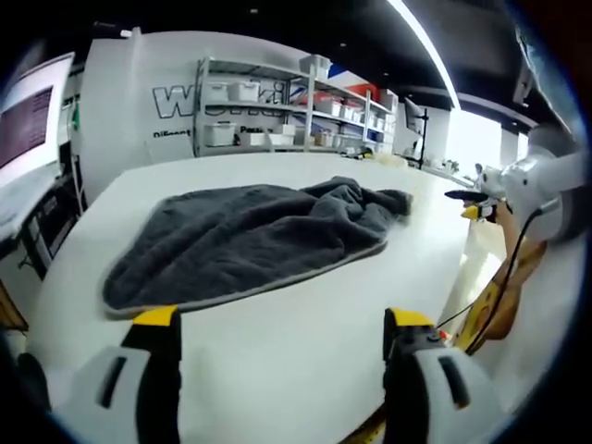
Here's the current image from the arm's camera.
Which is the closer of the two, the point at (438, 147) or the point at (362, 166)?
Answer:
the point at (362, 166)
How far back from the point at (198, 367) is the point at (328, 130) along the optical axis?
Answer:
~3.82 m
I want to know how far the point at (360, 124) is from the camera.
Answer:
~3.62 m
